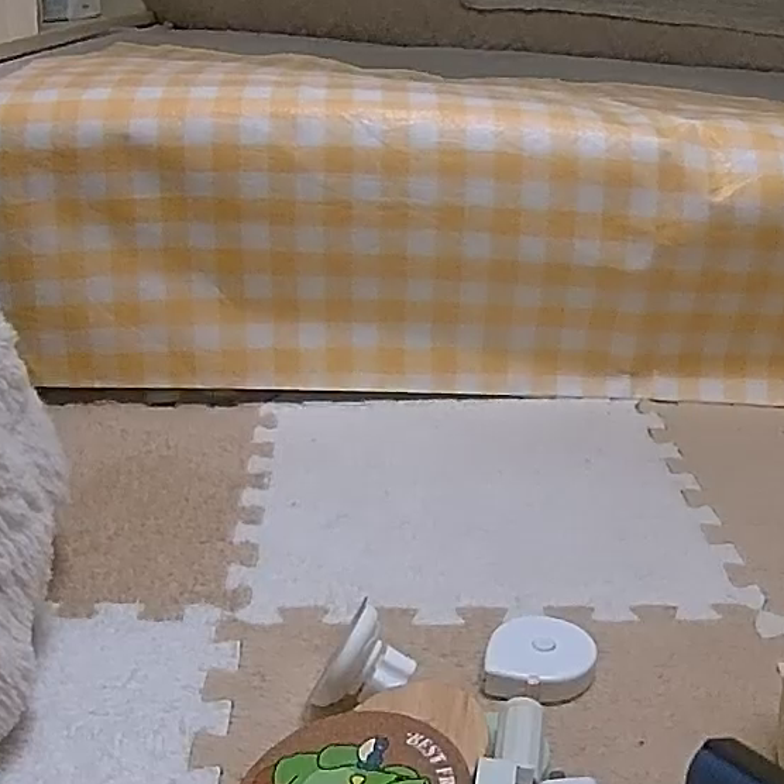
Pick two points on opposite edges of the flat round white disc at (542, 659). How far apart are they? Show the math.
Real size ≈ 5.5 cm
Endpoints: (483, 654), (596, 664)
Size in the image = √((596 - 483)² + (664 - 654)²) = 113 px
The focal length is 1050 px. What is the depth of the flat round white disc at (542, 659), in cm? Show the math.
Depth = focal length × real size / size in the image = 1050 × 5.5 / 113 = 51.1 cm
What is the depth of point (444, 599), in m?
0.569
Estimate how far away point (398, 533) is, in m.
0.633
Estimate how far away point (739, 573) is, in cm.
58.7
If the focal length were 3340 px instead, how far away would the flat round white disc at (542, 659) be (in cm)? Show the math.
Depth = focal length × real size / size in the image = 3340 × 5.5 / 113 = 162.6 cm
